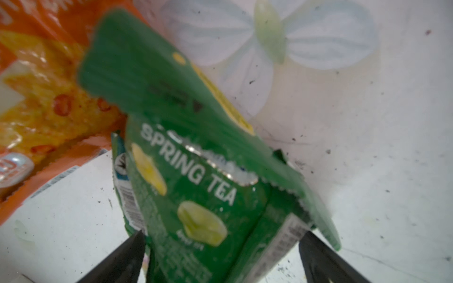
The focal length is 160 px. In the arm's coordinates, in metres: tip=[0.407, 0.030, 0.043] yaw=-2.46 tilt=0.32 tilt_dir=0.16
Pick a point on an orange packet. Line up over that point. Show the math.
Orange packet: pixel (36, 98)
Going straight down, the gripper lands at: (231, 207)
Offset right in the image ≈ -0.078 m
Offset up in the image ≈ 0.076 m
Image right, in the arm's axes = (cos(yaw), sin(yaw)) = (cos(-2.46), sin(-2.46)) = (-0.777, -0.630)
Image up, in the arm's axes = (-sin(yaw), cos(yaw)) = (0.630, -0.777)
Move = offset right · image right + offset up · image up = -0.078 · (-0.777, -0.630) + 0.076 · (0.630, -0.777) = (0.108, -0.010) m
Goal = tip + move = (0.407, 0.030) + (0.108, -0.010) = (0.515, 0.020) m
Distance to move = √(0.108² + (-0.010)²) = 0.108 m
Lined up already (within 0.02 m)? 0.108 ≥ 0.02, so no
